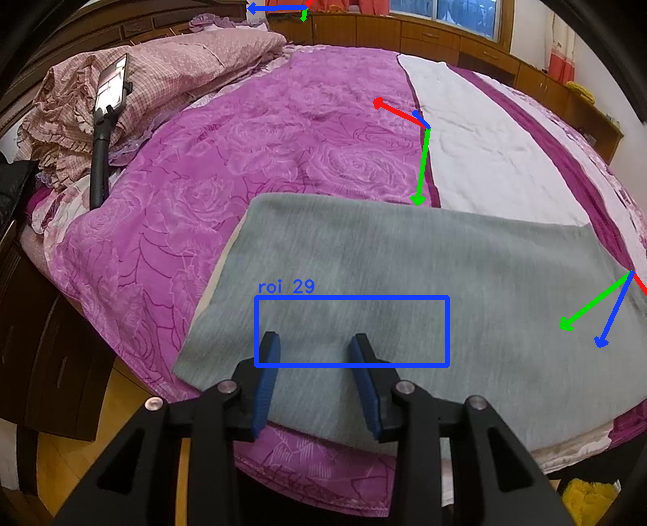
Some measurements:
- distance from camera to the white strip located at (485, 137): 27.4 centimetres
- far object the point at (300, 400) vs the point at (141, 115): the point at (141, 115)
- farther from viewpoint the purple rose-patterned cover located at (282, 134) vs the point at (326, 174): the purple rose-patterned cover located at (282, 134)
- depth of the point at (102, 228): 16.4 centimetres
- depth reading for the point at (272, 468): 9.1 centimetres
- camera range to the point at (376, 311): 12.6 centimetres
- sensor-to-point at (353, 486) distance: 8.6 centimetres
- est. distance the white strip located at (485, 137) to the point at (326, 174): 30.3 centimetres
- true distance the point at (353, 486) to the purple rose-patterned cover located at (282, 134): 32.1 centimetres
